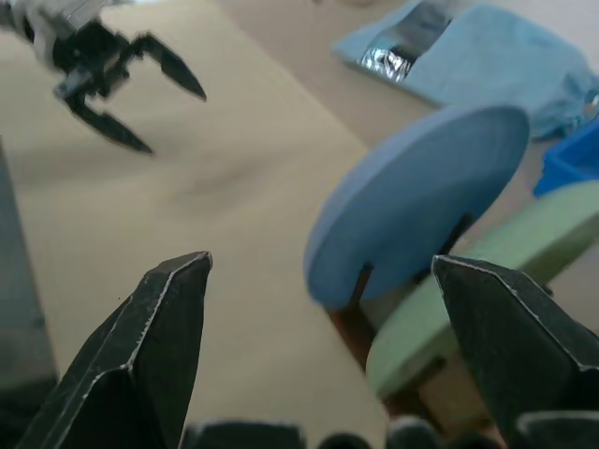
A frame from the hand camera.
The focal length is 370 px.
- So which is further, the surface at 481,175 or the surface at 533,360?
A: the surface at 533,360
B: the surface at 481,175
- B: the surface at 481,175
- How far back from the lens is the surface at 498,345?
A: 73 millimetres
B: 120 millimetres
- A: 73 millimetres
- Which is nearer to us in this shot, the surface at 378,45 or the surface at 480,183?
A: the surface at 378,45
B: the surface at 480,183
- B: the surface at 480,183
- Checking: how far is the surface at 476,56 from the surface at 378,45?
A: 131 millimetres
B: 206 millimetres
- A: 131 millimetres
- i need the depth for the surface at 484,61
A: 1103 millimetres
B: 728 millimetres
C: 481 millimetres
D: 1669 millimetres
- C: 481 millimetres
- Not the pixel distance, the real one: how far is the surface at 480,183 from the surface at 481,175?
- 9 millimetres
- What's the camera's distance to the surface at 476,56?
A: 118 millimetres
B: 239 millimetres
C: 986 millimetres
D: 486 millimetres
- D: 486 millimetres
